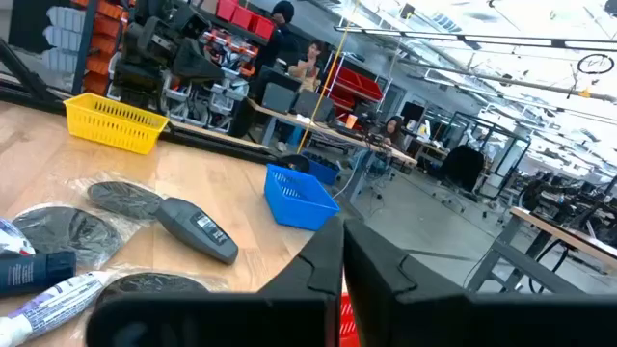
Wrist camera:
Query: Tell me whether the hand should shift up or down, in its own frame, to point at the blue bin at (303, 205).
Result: Go down.
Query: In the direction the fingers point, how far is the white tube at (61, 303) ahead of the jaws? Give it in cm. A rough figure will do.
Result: I'd say 9 centimetres.
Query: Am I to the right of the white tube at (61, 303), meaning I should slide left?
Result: Yes
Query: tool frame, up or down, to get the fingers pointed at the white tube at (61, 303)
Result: The gripper should go down.
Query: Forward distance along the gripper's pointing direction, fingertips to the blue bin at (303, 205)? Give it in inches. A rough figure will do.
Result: Approximately 15 inches.
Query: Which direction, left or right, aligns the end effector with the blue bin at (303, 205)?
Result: Left, I think.
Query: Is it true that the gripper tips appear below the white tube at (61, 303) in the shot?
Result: No.
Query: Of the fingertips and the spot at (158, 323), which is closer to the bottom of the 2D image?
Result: The spot at (158, 323) is nearer the bottom of the 2D image than the fingertips.
